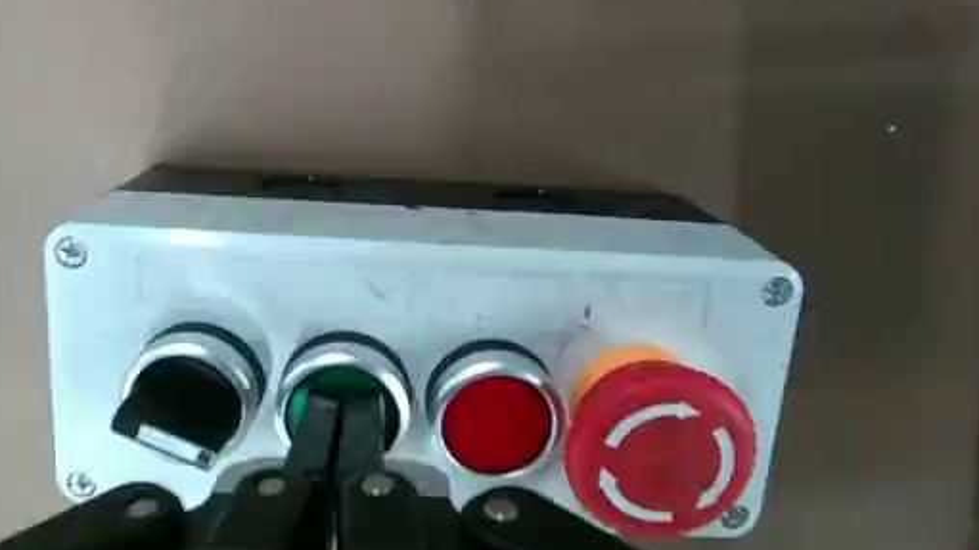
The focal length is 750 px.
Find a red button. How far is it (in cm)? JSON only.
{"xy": [497, 414], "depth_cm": 15.8}
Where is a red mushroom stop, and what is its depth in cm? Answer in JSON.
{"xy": [660, 437], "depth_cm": 14.8}
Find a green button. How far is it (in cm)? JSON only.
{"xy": [343, 386], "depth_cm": 15.8}
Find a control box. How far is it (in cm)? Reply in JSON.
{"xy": [418, 374], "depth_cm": 16.6}
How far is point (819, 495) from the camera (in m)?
0.250
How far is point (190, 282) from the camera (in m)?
0.165
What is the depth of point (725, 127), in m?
0.223
